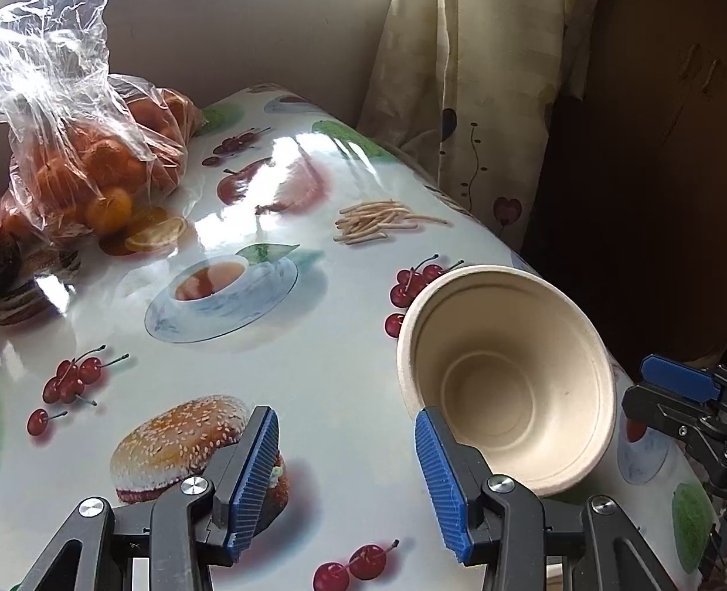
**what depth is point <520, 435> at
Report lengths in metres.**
Maybe 0.190 m.

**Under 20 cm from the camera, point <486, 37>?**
no

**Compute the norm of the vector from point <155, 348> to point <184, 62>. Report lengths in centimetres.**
Close to 41.8 cm.

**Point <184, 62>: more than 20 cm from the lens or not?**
yes

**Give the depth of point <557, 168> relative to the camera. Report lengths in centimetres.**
75.8 cm, roughly.

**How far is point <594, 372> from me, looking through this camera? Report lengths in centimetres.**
Estimated at 17.7 cm.

